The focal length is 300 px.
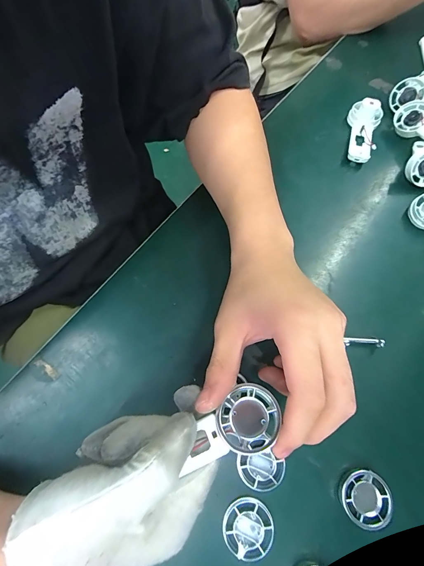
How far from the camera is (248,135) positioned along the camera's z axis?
0.293 meters

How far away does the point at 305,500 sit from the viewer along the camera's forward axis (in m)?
0.247

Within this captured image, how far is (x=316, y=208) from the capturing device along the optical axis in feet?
1.160

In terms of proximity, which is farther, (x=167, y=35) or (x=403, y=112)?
(x=403, y=112)

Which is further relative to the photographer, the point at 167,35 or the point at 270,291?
the point at 167,35

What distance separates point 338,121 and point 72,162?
13.62 inches

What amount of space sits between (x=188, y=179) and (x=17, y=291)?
16.28 inches

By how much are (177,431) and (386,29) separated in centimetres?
64.8

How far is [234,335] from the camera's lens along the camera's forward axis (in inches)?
7.77

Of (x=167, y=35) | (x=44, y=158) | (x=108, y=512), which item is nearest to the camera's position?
(x=108, y=512)

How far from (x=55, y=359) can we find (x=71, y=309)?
127 millimetres

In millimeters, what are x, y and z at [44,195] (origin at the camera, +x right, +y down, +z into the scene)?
(-180, -94, 319)

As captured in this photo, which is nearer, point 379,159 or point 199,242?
point 199,242

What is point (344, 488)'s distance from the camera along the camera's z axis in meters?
0.242

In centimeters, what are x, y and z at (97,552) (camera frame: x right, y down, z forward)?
(-5.4, 12.7, 14.0)

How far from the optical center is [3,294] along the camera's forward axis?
324 mm

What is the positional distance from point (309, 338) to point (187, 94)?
0.262 meters

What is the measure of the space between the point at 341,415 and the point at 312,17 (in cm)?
58.0

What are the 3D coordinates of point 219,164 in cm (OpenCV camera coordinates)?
(0.7, -11.4, 28.6)

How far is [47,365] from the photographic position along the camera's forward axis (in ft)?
0.918

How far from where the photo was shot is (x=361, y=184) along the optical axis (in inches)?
14.59

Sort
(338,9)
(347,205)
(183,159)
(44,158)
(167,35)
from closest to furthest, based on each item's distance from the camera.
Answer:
(167,35) → (44,158) → (347,205) → (338,9) → (183,159)

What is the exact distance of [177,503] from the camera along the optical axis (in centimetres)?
16.4
